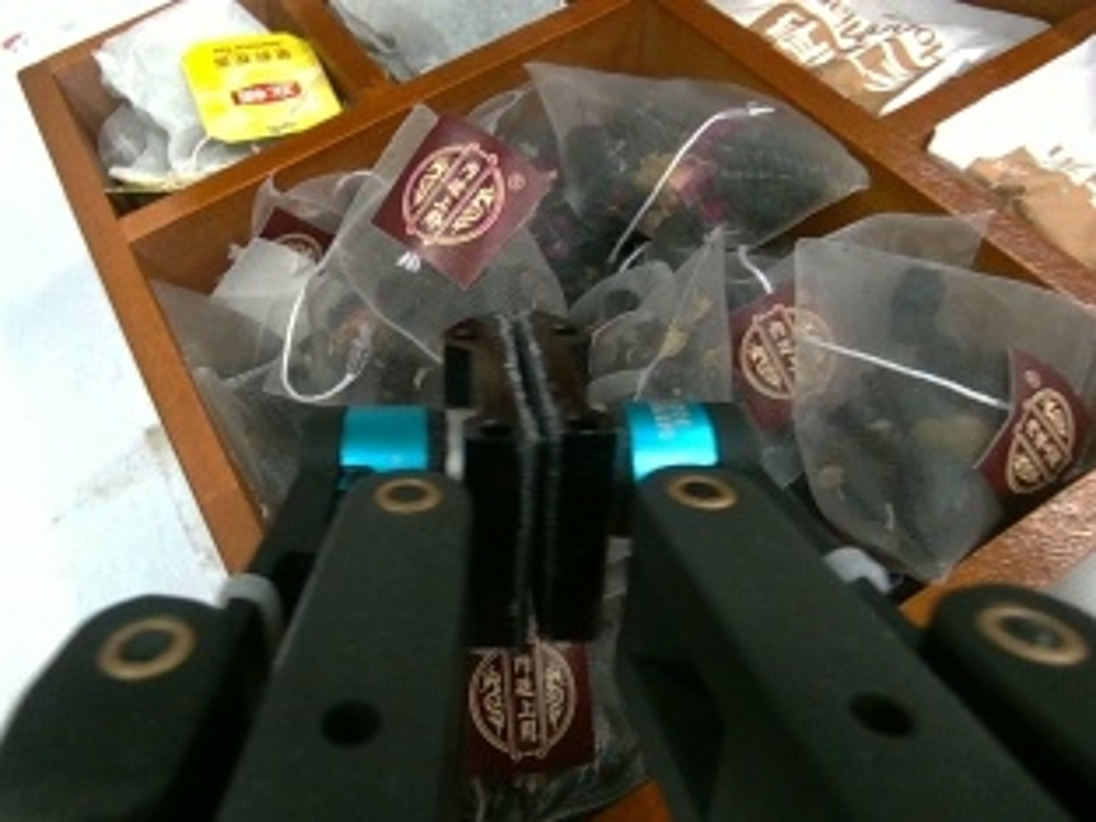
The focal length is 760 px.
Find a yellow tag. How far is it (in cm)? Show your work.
Location: (253, 75)
Endpoints: (195, 96), (323, 75)
Span in pixels = sqrt((323 - 195)**2 + (96 - 75)**2) = 130 px
True span ~ 2.7 cm
Depth = focal length * true span / span in pixels = 760 * 2.7 / 130 = 15.8 cm
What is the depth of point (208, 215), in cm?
14.4
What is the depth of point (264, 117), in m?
0.154
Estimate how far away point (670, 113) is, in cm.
14.4
